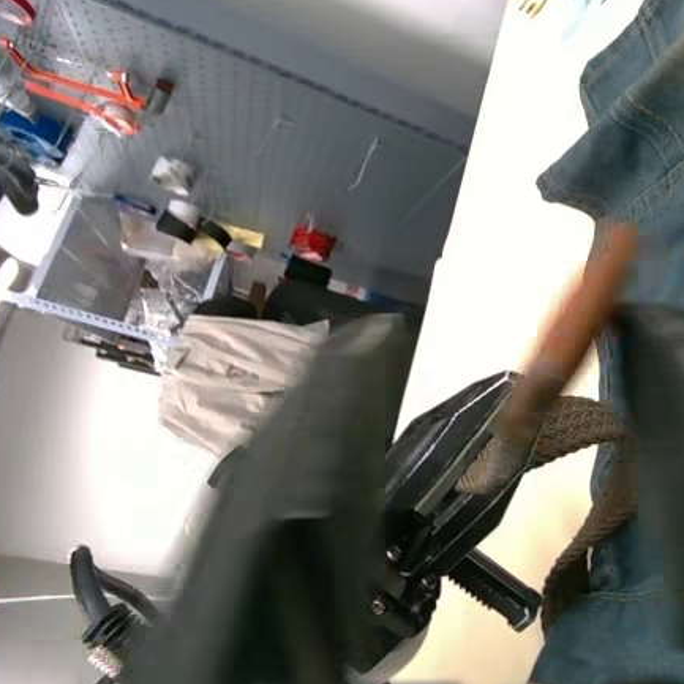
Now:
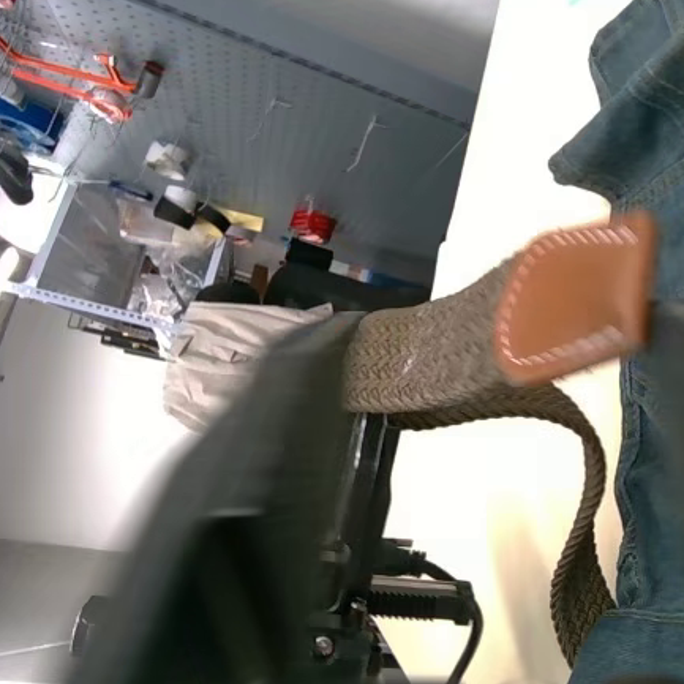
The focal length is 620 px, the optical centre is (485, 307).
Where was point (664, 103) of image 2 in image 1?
[643, 127]
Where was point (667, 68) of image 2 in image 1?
[645, 96]
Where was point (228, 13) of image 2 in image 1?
[238, 35]
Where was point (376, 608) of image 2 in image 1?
moved
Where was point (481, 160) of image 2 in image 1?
[477, 181]
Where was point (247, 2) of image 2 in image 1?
[257, 25]
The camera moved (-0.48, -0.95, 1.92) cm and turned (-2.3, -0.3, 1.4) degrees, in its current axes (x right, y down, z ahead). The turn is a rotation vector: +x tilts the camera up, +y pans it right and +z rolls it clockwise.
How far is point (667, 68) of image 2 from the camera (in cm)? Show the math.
Same point in image 1: (645, 96)
Lens distortion: small
Without the rotation = (645, 96) rotated by (2.3, 0.3, -1.4) degrees = (645, 64)
Shift in x = 645 - 667 = -22 px
Pixels from centre = 645 - 485 = 160 px
Depth = (focal length * move right - pixels from centre * move ahead) / shift = (620 * (-0.48) - 160 * 1.92) / (-22) = (-297.6 - 307.2) / (-22) = -604.8 / (-22) = 27.5 cm
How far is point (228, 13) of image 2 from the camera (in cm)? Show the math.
Same point in image 1: (238, 35)
Lens distortion: small
Without the rotation = (238, 35) rotated by (2.3, 0.3, -1.4) degrees = (230, 12)
Shift in x = 230 - 228 = 2 px, too small to triangulate
Depth: about 88.3 cm
